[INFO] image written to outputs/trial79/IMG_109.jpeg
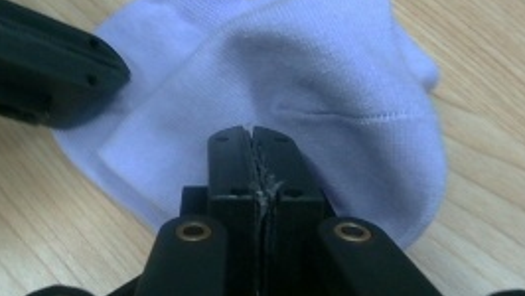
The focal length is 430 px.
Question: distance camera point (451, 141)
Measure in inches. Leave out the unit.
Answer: 5.0

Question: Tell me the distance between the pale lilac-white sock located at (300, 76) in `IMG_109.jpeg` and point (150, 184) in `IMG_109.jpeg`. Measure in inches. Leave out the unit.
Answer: 1.6

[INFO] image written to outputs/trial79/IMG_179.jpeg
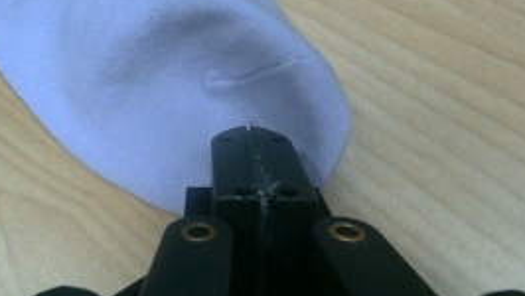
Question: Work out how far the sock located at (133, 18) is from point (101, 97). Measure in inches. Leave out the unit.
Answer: 0.9

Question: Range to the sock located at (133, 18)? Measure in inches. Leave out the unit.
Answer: 4.3

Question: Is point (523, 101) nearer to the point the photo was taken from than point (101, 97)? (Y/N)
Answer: N.

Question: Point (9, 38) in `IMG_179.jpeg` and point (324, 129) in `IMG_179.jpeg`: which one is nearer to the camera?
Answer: point (324, 129) in `IMG_179.jpeg`

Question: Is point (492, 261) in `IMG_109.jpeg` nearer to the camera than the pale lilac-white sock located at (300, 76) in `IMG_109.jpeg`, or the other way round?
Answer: pale lilac-white sock located at (300, 76) in `IMG_109.jpeg`

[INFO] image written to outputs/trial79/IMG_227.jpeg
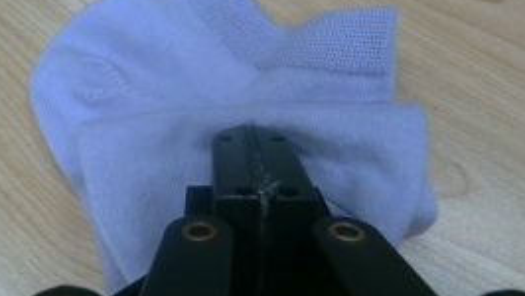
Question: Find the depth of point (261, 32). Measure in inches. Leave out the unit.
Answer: 4.4

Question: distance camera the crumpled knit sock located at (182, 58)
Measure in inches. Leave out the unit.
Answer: 4.2

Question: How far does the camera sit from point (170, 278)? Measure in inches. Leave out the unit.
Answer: 2.3

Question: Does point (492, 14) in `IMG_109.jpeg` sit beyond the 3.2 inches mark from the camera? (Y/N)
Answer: Y.

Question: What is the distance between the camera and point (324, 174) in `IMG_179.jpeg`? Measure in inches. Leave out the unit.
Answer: 4.1

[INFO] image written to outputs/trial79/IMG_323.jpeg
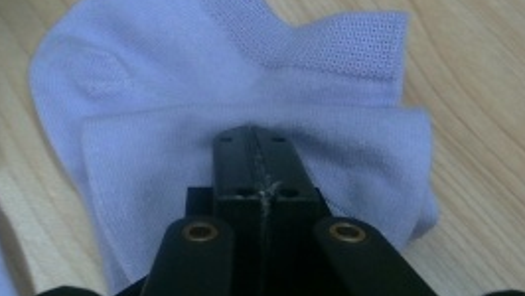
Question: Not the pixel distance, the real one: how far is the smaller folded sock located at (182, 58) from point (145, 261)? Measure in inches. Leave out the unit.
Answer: 1.9

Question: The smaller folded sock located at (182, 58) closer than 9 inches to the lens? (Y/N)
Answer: Y.

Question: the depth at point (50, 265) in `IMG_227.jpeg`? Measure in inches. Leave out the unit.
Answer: 4.1

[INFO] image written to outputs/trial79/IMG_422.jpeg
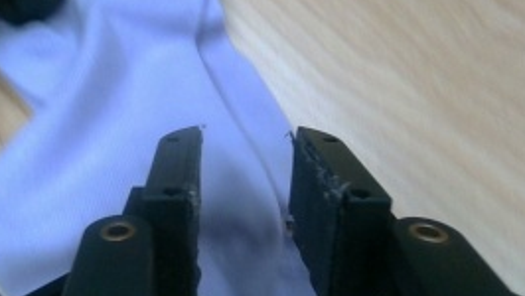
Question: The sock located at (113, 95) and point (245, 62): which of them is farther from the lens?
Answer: point (245, 62)

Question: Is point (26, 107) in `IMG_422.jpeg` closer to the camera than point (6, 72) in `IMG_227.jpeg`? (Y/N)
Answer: N.

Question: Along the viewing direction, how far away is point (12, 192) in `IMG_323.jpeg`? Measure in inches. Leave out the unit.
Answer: 4.1

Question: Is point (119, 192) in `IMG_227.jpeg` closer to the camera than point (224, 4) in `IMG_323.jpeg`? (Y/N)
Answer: Y.

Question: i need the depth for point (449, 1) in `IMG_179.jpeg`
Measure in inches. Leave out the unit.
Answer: 5.4

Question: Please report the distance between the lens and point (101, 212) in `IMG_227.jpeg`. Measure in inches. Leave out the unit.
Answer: 3.5

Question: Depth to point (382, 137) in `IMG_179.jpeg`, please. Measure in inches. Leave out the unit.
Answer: 4.7

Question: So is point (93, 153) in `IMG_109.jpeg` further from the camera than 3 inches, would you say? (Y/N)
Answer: Y.

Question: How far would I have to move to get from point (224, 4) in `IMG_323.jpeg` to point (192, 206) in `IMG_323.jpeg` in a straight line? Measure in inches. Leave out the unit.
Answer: 2.2

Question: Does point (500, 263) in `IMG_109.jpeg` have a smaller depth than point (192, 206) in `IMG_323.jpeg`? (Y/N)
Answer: N.

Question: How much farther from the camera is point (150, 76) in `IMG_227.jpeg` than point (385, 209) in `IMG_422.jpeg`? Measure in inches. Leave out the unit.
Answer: 1.2

